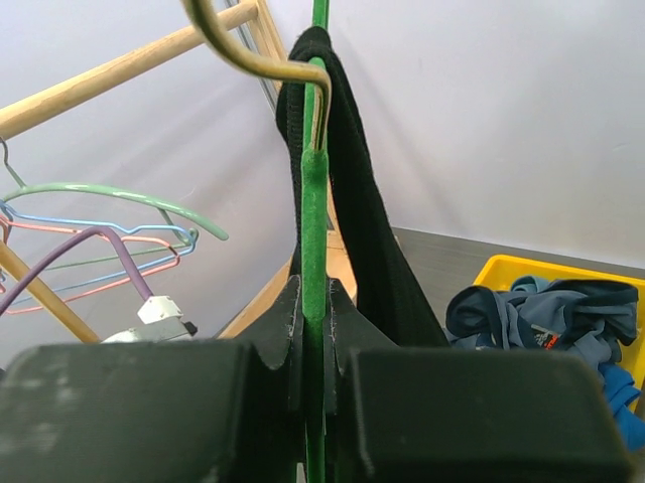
Pixel [27, 297] and pixel [317, 268]: which is further from the camera?
Answer: pixel [27, 297]
Depth to pixel [49, 102], please. In mm, please.
Answer: 451mm
Work out how far pixel [317, 268] is from pixel [136, 330]. In mm, please.
Answer: 152mm
Could you estimate how far pixel [262, 256] is from the camera? In mm, please.
Answer: 1003mm
Which is the far one, pixel [44, 329] or pixel [341, 93]?
Answer: pixel [44, 329]
What depth would a depth sensor at the camera report for pixel [136, 330]? In mm, please.
Answer: 211mm
